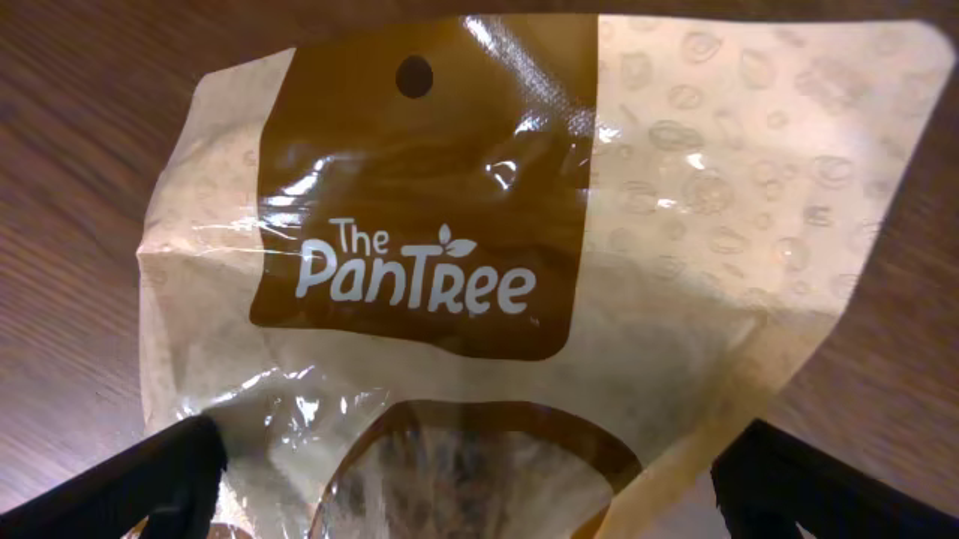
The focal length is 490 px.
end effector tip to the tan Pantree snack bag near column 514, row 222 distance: 4.9 cm
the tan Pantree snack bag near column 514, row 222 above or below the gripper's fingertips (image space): above
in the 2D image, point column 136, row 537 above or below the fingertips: below
